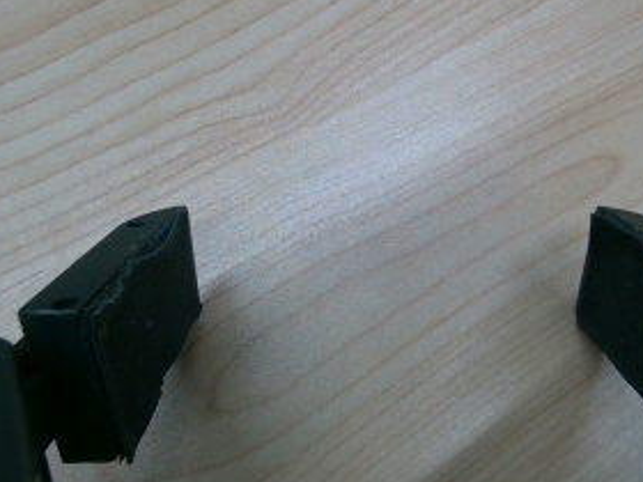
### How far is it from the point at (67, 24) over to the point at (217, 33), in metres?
0.041 metres

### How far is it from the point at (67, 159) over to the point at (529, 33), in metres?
0.123 metres

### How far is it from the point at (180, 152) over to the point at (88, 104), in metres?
0.029 metres

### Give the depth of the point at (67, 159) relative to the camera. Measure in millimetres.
122 millimetres

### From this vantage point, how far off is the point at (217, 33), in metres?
0.137 metres

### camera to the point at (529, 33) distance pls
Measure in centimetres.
13.3 centimetres

